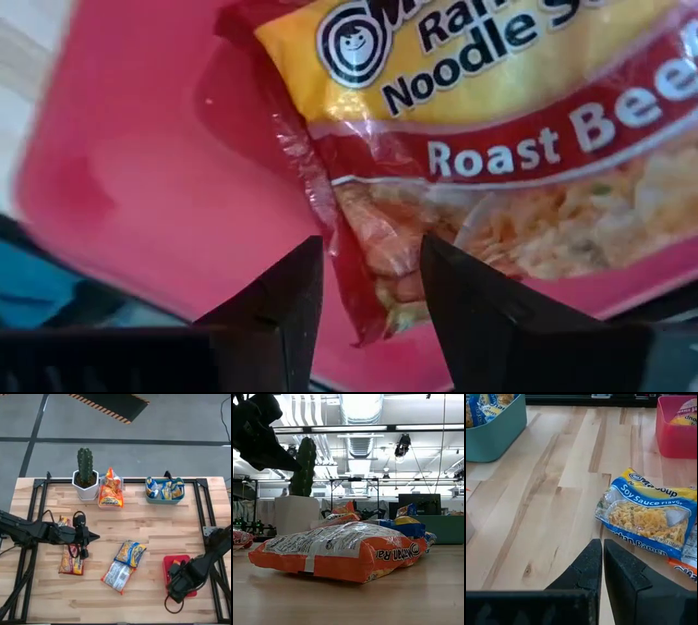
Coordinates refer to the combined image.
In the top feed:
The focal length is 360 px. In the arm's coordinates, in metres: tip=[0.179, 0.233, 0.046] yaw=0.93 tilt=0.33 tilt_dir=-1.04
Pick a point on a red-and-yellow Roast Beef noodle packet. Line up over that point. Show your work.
Red-and-yellow Roast Beef noodle packet: at (513, 141)
Going straight down, the gripper lands at: (384, 237)
Offset right in the picture ≈ 0.032 m
Offset up in the picture ≈ 0.035 m
Picture right, in the arm's axes = (cos(yaw), sin(yaw)) = (cos(0.93), sin(0.93)) = (0.598, 0.802)
Picture up, in the arm's axes = (-sin(yaw), cos(yaw)) = (-0.802, 0.598)
Move = offset right × picture right + offset up × picture up = 0.032 × (0.598, 0.802) + 0.035 × (-0.802, 0.598) = (-0.009, 0.047) m
New position = tip + move = (0.179, 0.233) + (-0.009, 0.047) = (0.170, 0.280) m
Length of the move = √((-0.009)² + 0.047²) = 0.048 m
Lined up before the move (within 0.02 m)? 0.048 ≥ 0.02, so no
